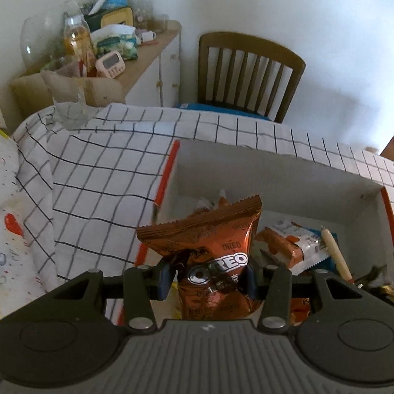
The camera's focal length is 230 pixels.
Who is nearer to the camera, the glossy foil Oreo packet seen at (210, 258) or the red-edged box seen at (270, 173)?
the glossy foil Oreo packet
Which lies at a shorter distance from the camera: the bench seen at (104, 182) or the spot at pixel (289, 112)?
the bench seen at (104, 182)
The spot at pixel (325, 302) closer than the spot at pixel (210, 17)? (yes/no)
yes
What's the depth to the spot at pixel (311, 216)? [centimeters] No need to be exact.
~30 centimetres
